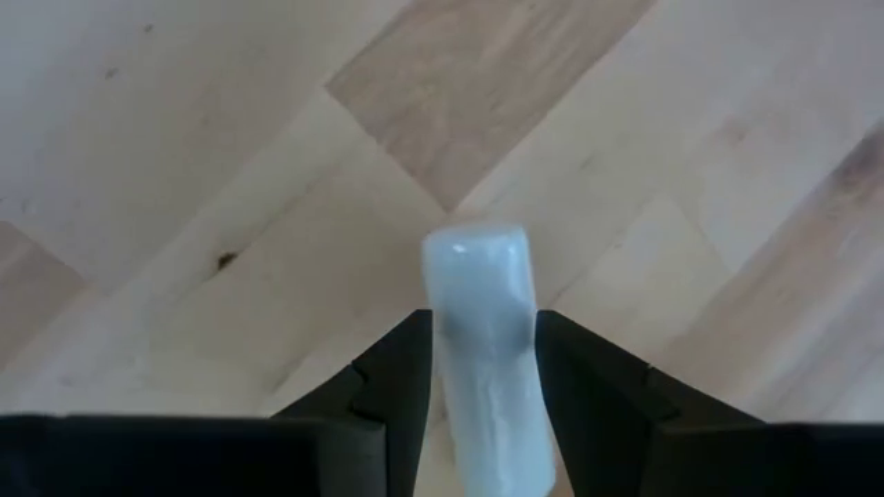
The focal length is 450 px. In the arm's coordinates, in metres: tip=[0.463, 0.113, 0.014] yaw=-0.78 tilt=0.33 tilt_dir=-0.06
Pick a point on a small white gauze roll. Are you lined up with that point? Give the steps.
Small white gauze roll: pixel (475, 276)
Spot straight below the gripper: (478, 321)
Error right in the image ≈ -0.001 m
Error up in the image ≈ 0.011 m
Image right, in the arm's axes = (cos(yaw), sin(yaw)) = (cos(-0.78), sin(-0.78)) = (0.711, -0.703)
Image up, in the arm's axes = (-sin(yaw), cos(yaw)) = (0.703, 0.711)
Move = error right * image right + error up * image up = -0.001 * (0.711, -0.703) + 0.011 * (0.703, 0.711) = (0.007, 0.009) m
Goal = tip + move = (0.463, 0.113) + (0.007, 0.009) = (0.470, 0.122) m
Length of the move = sqrt(0.007^2 + 0.009^2) = 0.011 m
Lined up (within 0.02 m)? 0.011 < 0.02, so yes
